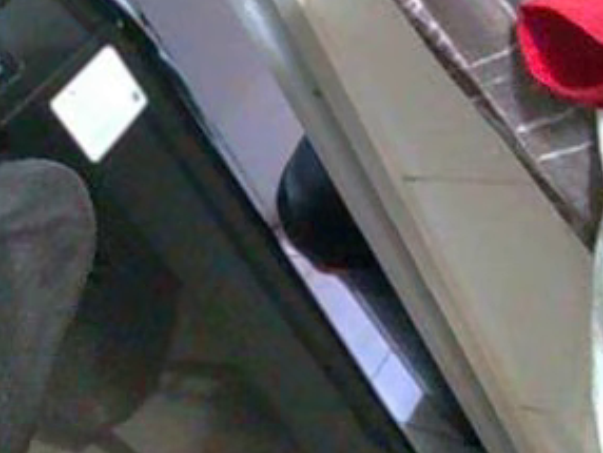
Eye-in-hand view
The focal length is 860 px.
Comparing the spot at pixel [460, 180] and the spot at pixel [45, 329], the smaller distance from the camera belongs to the spot at pixel [45, 329].
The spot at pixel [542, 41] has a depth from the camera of 0.301 m.
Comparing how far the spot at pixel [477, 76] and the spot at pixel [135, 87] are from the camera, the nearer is the spot at pixel [477, 76].
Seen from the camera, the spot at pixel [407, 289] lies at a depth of 0.729 m.
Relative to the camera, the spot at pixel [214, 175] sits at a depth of 0.596 m.
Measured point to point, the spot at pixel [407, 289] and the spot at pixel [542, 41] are 0.444 m apart.
